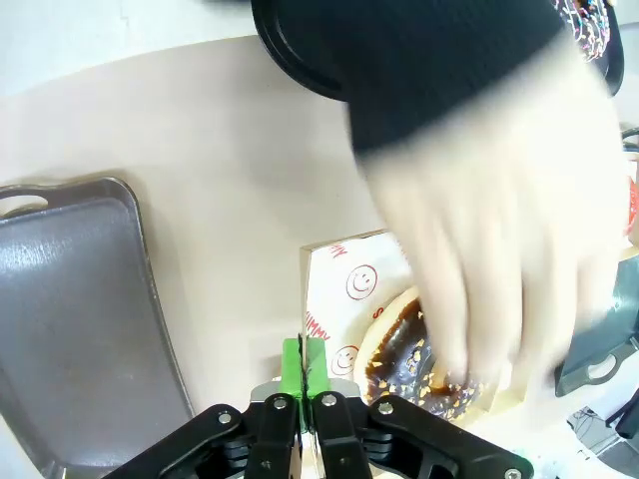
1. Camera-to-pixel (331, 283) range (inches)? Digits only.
6.3
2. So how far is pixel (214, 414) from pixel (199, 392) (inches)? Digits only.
11.4
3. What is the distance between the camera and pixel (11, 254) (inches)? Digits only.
11.0
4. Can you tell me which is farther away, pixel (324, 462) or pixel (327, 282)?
pixel (327, 282)
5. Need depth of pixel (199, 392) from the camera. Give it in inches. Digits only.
14.0
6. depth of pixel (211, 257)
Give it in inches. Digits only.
12.6
